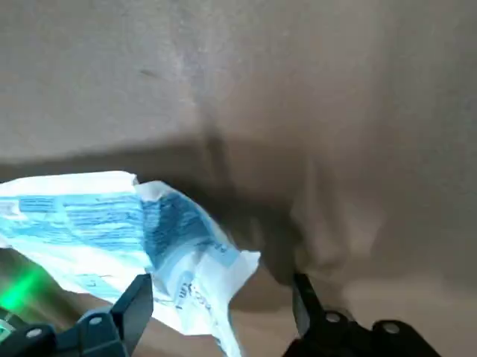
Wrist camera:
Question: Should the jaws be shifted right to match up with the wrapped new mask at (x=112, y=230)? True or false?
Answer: false

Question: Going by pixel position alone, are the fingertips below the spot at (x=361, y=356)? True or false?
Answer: false

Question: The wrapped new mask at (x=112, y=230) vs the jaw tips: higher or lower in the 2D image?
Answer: higher

